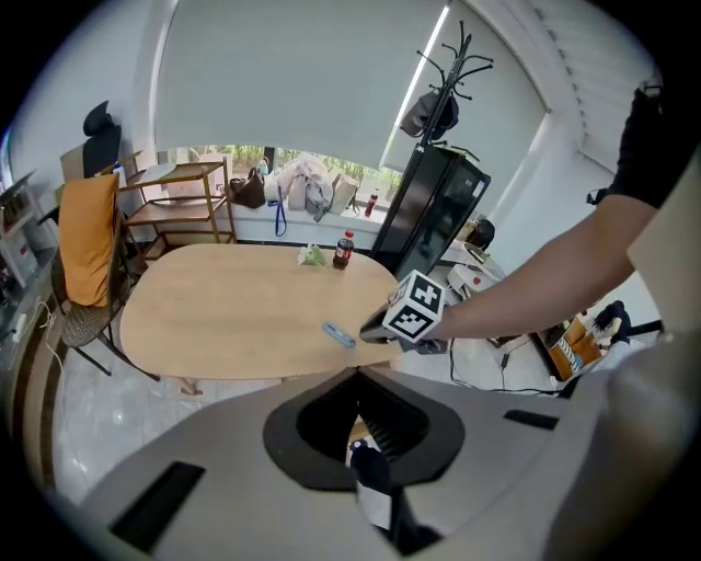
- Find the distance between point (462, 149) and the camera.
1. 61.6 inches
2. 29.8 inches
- 2.
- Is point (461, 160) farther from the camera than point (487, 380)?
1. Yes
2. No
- 2.
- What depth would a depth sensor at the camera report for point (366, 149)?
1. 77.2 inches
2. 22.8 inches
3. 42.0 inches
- 3.
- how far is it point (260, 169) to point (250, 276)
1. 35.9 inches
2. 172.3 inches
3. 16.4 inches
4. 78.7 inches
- 1.
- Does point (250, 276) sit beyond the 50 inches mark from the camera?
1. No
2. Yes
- 1.
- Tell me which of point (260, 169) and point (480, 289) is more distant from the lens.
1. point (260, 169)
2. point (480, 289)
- 2.
